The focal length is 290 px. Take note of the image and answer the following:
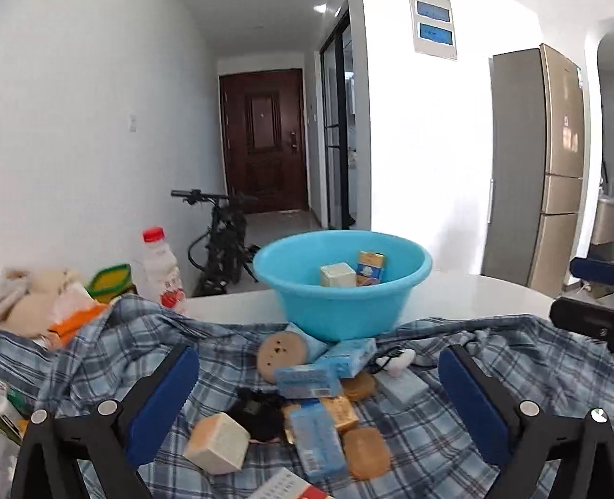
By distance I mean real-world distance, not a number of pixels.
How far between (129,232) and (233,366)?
3.479 ft

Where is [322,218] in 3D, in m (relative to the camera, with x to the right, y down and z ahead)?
(0.193, -0.398, 3.721)

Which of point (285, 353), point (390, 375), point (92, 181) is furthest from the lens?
point (92, 181)

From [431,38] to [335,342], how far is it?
1910mm

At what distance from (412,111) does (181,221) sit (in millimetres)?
1735

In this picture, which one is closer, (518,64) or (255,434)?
(255,434)

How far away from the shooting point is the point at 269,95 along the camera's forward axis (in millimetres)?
3803

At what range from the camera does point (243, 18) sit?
2242mm

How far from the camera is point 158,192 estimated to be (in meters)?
1.555

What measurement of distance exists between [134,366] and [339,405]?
0.271 metres

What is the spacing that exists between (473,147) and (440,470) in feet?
6.494

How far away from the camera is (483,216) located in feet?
6.042

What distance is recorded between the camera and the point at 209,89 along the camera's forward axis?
9.834ft

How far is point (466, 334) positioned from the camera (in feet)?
1.224

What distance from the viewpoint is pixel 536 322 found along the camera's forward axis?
0.374 meters

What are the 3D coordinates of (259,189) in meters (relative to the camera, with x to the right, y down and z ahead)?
(-0.712, -0.914, 4.271)

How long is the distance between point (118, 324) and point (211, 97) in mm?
3625

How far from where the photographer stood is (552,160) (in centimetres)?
117.1

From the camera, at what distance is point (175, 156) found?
6.114 ft

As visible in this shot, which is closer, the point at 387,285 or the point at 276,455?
the point at 276,455

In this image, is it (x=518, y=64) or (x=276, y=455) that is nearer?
(x=276, y=455)

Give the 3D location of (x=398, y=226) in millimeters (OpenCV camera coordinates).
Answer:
(585, -150, 1793)

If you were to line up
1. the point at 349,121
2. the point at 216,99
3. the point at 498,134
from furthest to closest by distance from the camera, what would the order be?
the point at 216,99, the point at 349,121, the point at 498,134
